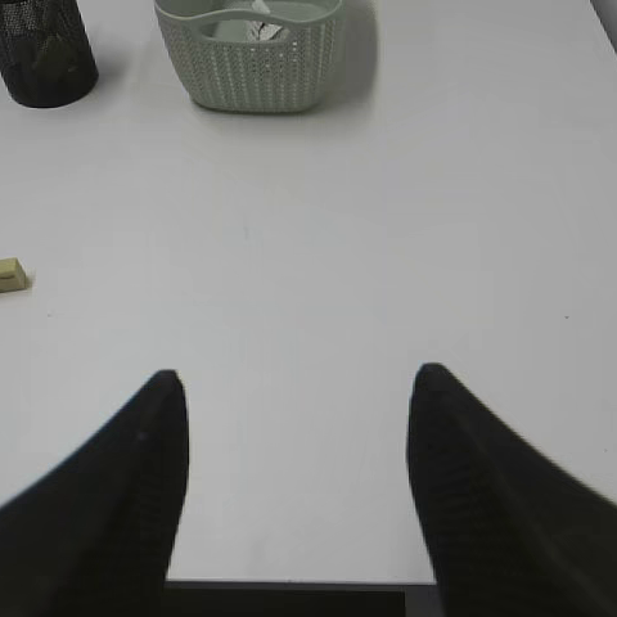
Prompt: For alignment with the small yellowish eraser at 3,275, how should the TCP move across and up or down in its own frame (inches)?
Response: left 7.3 in, down 3.5 in

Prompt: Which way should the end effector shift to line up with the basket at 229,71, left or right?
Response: left

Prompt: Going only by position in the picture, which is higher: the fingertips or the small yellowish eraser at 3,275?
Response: the small yellowish eraser at 3,275

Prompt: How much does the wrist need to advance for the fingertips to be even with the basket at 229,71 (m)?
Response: 0.413 m

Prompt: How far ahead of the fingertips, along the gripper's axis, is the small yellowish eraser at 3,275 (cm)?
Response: 27.7 cm

